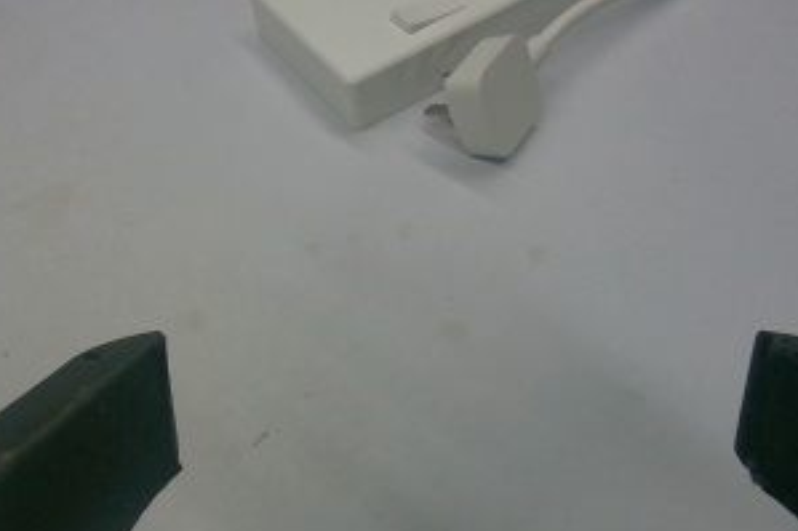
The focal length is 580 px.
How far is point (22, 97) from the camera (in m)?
0.263
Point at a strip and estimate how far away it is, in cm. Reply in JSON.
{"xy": [396, 41], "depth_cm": 23.0}
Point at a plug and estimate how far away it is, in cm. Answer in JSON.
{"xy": [484, 108], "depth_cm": 20.4}
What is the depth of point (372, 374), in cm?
18.6
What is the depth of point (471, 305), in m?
0.197
